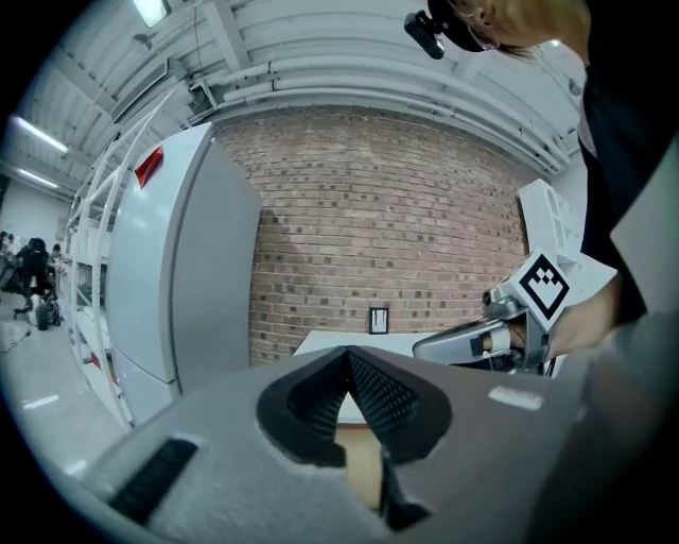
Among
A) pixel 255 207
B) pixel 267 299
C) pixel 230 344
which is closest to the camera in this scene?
pixel 230 344

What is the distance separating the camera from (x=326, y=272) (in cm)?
89.7

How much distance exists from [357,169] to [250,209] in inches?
27.85

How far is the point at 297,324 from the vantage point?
868mm

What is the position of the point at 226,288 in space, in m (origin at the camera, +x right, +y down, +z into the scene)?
(-0.512, 0.084, 0.607)

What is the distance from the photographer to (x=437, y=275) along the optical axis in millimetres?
907

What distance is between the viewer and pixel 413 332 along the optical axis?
87.3 centimetres

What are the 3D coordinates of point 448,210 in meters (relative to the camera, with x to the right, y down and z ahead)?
(0.720, -0.401, 0.947)

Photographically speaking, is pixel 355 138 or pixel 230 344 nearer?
pixel 230 344

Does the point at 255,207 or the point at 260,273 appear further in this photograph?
the point at 260,273

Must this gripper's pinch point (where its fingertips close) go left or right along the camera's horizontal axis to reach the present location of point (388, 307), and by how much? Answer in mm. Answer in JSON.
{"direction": "right", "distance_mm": 254}

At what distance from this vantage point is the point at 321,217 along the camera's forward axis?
0.92 meters

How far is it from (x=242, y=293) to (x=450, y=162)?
67.04 inches

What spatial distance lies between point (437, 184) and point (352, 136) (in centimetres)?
71.2

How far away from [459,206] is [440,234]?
30.2cm

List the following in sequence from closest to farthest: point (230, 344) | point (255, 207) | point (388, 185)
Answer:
point (230, 344), point (255, 207), point (388, 185)

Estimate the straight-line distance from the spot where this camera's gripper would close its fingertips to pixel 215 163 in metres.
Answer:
0.73

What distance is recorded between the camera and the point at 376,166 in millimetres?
962

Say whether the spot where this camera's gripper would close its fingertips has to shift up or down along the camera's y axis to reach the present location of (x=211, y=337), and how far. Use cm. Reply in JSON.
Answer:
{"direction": "down", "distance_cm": 21.8}

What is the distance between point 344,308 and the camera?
881mm

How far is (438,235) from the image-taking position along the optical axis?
93.0 cm

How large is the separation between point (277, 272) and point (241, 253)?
0.786ft

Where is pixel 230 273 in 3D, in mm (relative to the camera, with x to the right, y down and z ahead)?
(-509, 20, 634)

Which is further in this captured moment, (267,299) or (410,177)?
(410,177)

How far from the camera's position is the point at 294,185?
36.99 inches

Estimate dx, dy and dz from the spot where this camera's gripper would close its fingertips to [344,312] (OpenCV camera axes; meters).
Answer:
(-0.003, 0.193, 0.769)

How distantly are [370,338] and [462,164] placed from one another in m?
1.50
